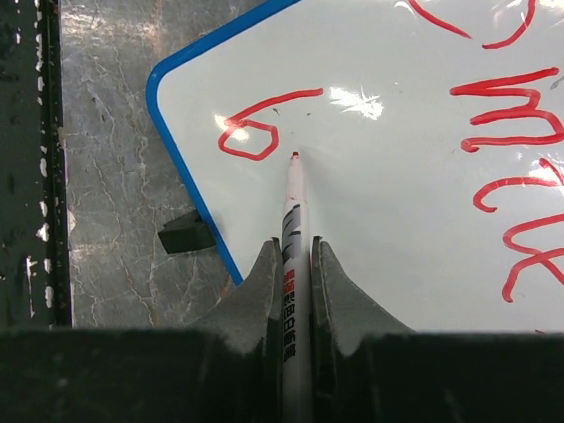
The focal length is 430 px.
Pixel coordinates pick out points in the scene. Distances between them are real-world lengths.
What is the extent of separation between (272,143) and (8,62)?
0.14 m

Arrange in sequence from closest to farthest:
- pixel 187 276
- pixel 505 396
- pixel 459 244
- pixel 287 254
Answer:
pixel 505 396, pixel 287 254, pixel 459 244, pixel 187 276

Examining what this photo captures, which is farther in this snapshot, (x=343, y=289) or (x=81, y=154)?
(x=81, y=154)

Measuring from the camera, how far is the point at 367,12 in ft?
0.53

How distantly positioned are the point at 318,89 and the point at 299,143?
0.03 metres

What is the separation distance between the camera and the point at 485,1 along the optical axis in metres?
0.15

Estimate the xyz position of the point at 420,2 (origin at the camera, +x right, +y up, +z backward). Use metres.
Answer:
(0.051, 0.077, -0.153)

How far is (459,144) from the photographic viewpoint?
6.59 inches

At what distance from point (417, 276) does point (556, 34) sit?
0.11m

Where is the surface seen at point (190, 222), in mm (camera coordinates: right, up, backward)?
(-46, -6, -225)

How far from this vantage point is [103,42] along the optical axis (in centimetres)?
22.4

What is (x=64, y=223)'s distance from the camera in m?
0.23

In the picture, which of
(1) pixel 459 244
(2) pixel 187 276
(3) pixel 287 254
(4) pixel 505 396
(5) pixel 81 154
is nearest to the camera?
(4) pixel 505 396

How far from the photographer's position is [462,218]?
17.8 cm

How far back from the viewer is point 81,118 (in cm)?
22.5

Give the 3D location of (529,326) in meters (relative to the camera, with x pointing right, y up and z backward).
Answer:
(0.110, -0.051, -0.186)

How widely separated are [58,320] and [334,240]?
0.15 m

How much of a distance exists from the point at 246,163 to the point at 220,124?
0.85 inches

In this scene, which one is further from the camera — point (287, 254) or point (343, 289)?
point (287, 254)

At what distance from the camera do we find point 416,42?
15.9 cm

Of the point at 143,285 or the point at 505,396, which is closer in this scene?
the point at 505,396

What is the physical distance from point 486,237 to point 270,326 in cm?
13.4

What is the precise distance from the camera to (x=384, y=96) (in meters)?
0.17
